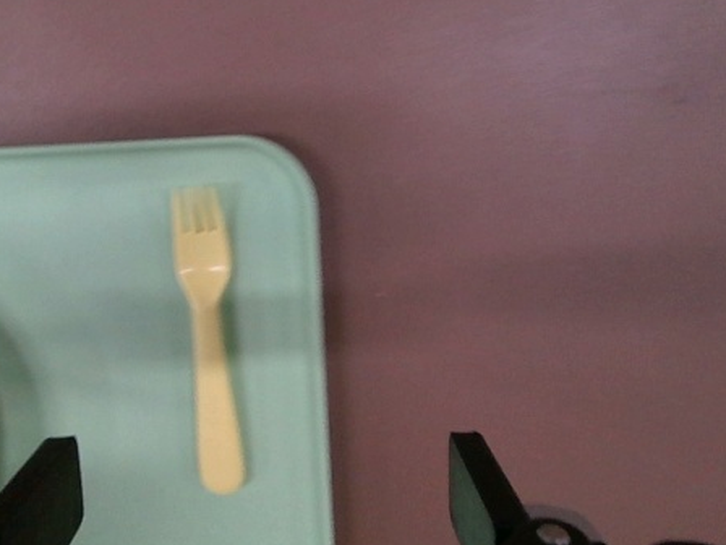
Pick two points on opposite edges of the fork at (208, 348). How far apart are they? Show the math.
Real size ≈ 15.3 cm
Edge pixels: (198, 189), (217, 492)
Size in pixels = √((217 − 198)² + (492 − 189)²) = 304 px
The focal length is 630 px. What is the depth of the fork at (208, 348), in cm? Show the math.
Distance = focal length × real size / size in pixels = 630 × 15.3 / 304 = 31.7 cm
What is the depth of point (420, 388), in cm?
30.5
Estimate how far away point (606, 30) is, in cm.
26.6
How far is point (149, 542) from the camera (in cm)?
33.0
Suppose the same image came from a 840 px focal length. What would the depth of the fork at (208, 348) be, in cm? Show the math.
Distance = focal length × real size / size in pixels = 840 × 15.3 / 304 = 42.3 cm
